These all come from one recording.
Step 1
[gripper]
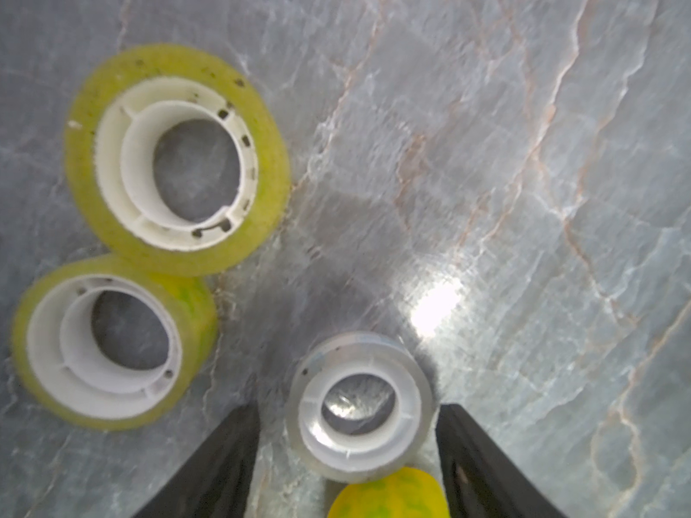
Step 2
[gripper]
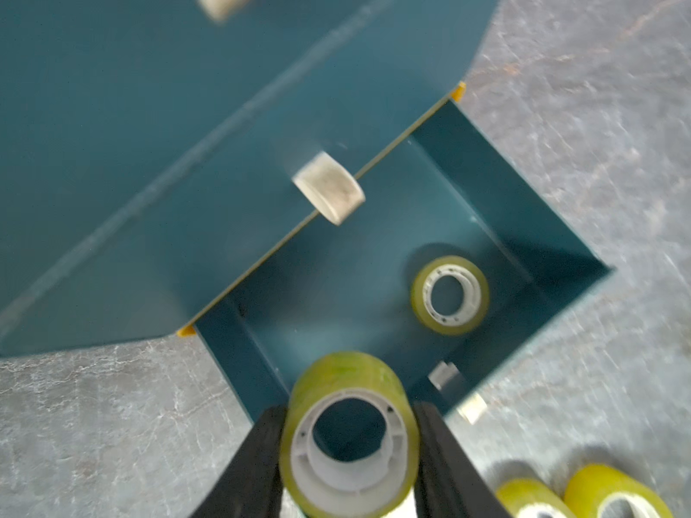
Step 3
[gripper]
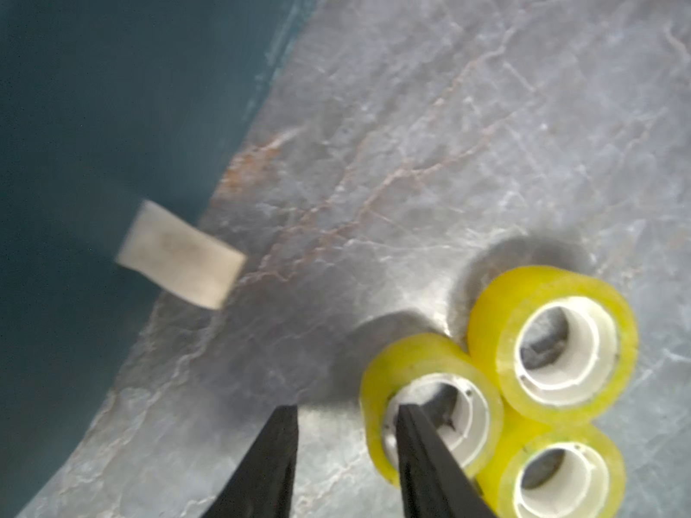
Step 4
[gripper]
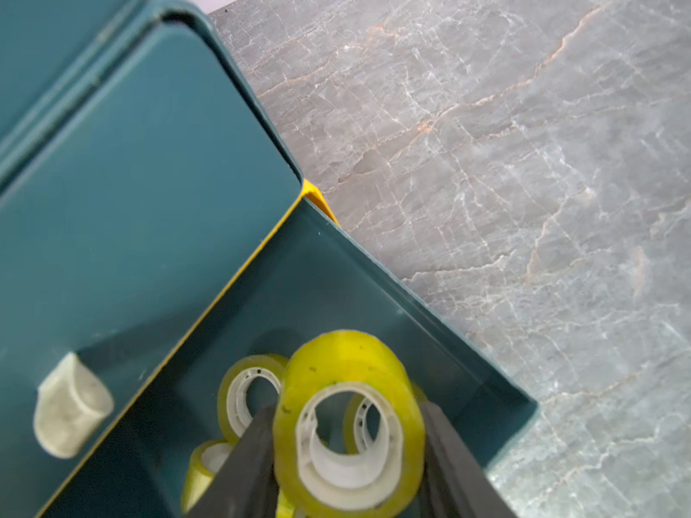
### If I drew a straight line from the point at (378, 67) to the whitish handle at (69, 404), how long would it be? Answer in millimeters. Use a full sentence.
Between the point at (378, 67) and the whitish handle at (69, 404), the distance is 254 mm.

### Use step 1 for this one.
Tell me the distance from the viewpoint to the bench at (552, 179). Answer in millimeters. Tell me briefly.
The depth of the bench at (552, 179) is 92 mm.

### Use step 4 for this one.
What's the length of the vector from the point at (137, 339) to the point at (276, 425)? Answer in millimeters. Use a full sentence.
Going straight from the point at (137, 339) to the point at (276, 425) covers 59 mm.

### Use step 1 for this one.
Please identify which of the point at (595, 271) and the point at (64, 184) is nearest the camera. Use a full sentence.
Of the point at (595, 271) and the point at (64, 184), the one in front from the camera's view is the point at (64, 184).

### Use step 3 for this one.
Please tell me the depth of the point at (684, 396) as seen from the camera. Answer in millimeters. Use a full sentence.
The photo places the point at (684, 396) at a depth of 121 mm.

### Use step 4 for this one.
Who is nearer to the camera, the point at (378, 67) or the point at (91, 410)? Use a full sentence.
Of the point at (378, 67) and the point at (91, 410), the shallower in depth is the point at (91, 410).

